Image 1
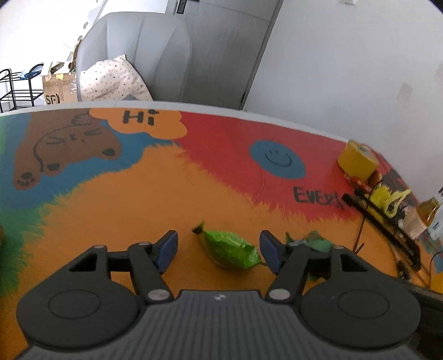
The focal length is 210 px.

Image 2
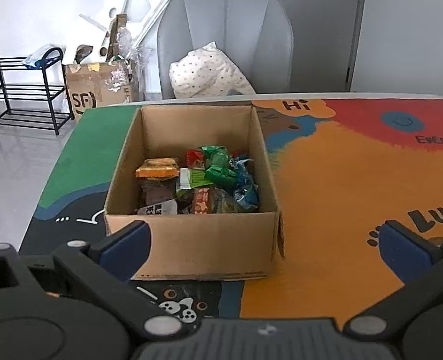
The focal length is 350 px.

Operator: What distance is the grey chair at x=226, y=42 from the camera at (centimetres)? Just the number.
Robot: 118.9
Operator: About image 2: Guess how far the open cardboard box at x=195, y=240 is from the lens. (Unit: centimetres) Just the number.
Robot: 30.7
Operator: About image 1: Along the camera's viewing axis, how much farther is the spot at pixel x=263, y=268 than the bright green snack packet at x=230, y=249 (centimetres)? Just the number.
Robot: 3.0
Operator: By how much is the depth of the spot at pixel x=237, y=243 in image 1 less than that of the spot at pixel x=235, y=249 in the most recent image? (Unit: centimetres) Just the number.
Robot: 16.8
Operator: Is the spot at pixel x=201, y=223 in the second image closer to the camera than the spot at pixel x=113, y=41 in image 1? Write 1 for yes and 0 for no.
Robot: 1
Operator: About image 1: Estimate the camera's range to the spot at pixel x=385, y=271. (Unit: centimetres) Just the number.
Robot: 20.1
